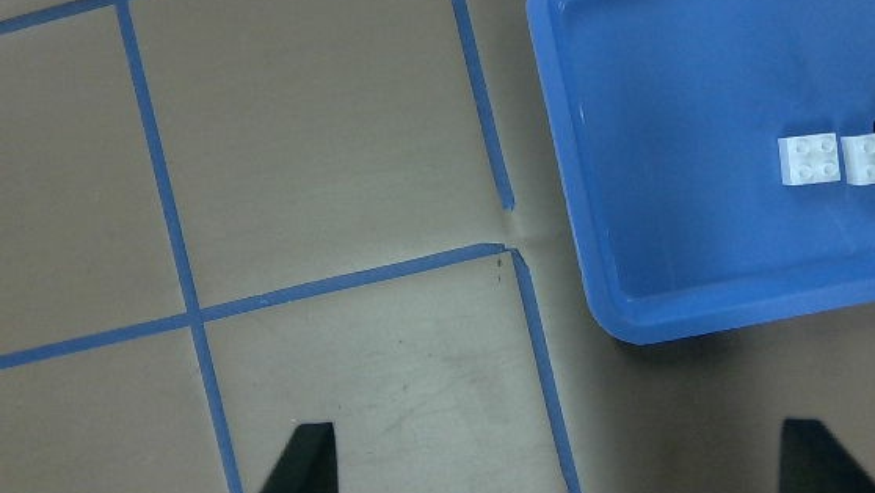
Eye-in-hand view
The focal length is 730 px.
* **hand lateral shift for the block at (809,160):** 0.19m right
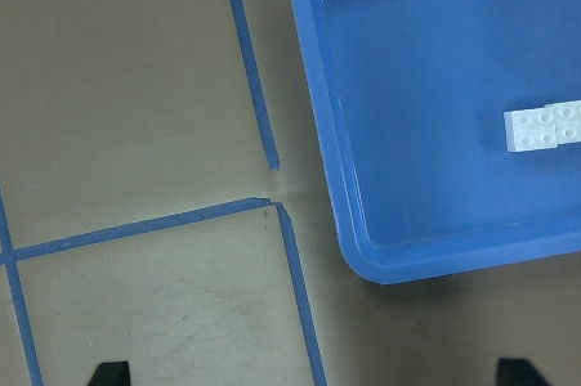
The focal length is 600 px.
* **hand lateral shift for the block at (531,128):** 0.19m right
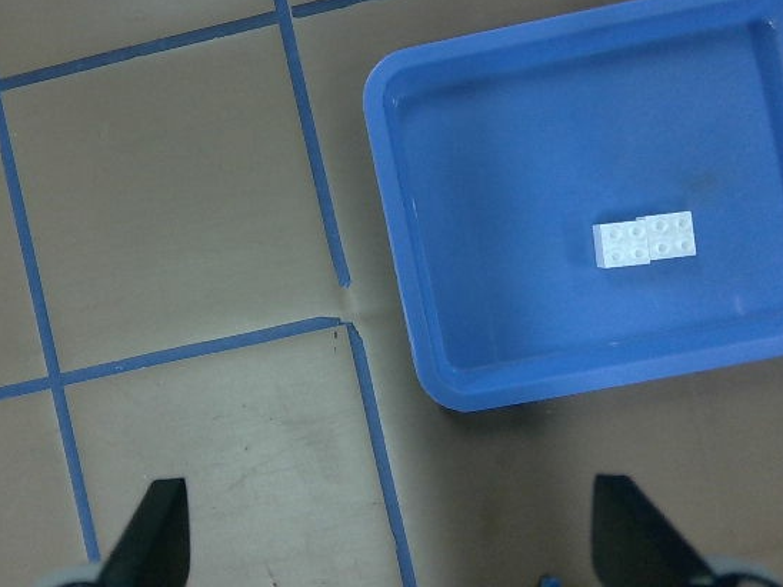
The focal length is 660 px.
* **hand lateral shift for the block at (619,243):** 0.19m right
